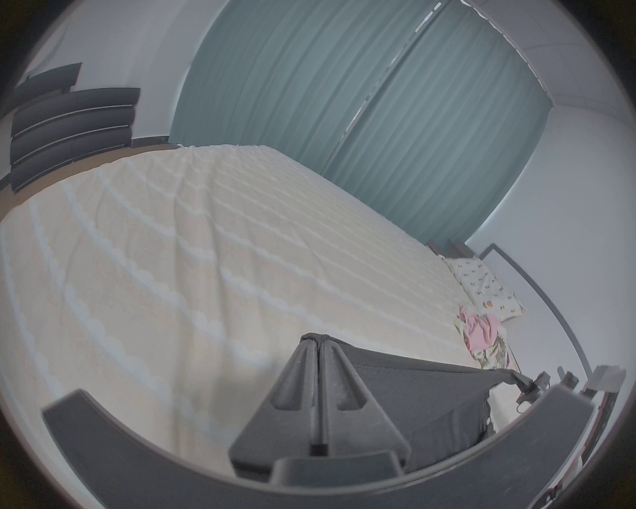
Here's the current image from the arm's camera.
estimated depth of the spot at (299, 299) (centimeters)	24
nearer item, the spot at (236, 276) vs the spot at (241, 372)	spot at (241, 372)
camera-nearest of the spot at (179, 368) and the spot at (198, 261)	spot at (179, 368)
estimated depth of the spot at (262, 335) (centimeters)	18
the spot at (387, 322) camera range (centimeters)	31
